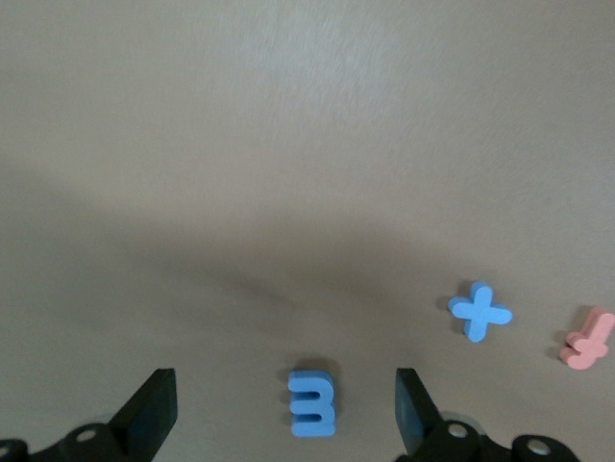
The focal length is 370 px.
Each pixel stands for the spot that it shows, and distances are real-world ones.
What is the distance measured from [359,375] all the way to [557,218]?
0.420 ft

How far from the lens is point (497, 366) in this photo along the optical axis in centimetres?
19.7

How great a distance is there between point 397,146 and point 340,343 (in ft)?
0.34

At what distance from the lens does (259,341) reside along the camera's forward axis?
20.0 cm

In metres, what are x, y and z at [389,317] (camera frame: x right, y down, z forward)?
(0.041, 0.043, 0.194)

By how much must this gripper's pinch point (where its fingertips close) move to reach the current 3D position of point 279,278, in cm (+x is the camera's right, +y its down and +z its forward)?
(-0.6, -4.0, 2.8)

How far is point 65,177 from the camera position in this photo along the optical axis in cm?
18.5

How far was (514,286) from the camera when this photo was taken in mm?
188

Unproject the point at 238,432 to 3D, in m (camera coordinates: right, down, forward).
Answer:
(-0.041, 0.113, 0.212)

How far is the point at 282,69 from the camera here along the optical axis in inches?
6.74

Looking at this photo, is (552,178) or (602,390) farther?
(602,390)

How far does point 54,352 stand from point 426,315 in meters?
0.20

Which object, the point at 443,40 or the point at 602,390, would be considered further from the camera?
the point at 602,390

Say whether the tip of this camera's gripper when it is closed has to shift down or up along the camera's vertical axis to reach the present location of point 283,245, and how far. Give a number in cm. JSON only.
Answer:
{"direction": "up", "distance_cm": 5.7}

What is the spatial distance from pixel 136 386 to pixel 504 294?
206 mm

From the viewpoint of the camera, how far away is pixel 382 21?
16.5cm

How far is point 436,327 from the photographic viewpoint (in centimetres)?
19.4

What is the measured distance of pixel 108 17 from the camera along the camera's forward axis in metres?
0.17

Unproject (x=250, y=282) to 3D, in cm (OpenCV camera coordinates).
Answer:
(-3.1, 2.4, 19.3)

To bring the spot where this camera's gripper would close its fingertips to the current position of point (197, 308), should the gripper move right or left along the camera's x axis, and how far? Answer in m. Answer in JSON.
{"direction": "left", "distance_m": 0.050}

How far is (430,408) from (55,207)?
196 millimetres

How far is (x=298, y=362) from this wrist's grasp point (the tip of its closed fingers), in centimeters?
3.8

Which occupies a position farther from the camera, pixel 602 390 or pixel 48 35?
pixel 602 390

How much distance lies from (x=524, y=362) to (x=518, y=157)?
0.352 ft

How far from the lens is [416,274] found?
7.42 inches
